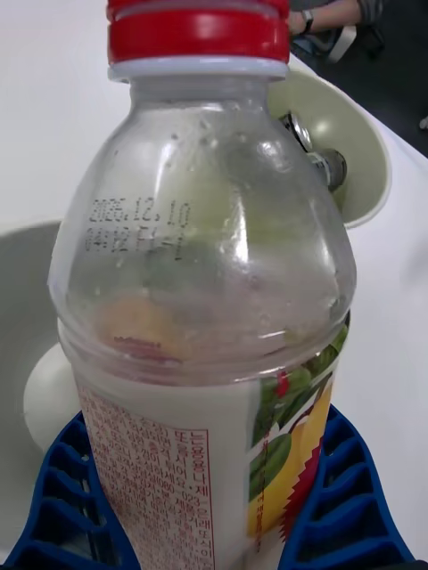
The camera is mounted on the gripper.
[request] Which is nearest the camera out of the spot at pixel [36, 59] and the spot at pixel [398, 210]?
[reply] The spot at pixel [36, 59]
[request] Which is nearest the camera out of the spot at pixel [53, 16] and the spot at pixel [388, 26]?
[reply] The spot at pixel [53, 16]
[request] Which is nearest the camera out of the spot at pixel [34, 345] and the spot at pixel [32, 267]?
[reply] The spot at pixel [32, 267]
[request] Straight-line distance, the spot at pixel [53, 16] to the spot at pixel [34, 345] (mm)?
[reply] Approximately 607 millimeters
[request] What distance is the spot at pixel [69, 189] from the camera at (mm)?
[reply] Approximately 501 millimeters
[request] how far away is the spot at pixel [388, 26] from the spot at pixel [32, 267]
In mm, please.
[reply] Approximately 3237 millimeters
